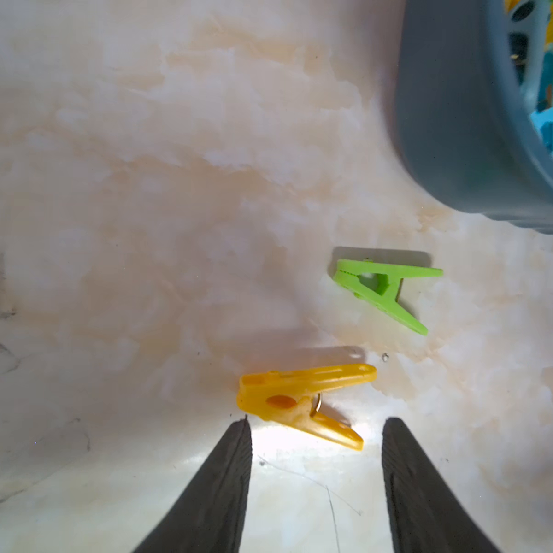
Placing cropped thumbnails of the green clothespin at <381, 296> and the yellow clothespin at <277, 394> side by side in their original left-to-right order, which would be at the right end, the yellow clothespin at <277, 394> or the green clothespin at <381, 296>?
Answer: The green clothespin
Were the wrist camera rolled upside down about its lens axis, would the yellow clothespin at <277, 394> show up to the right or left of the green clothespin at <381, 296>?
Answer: Right
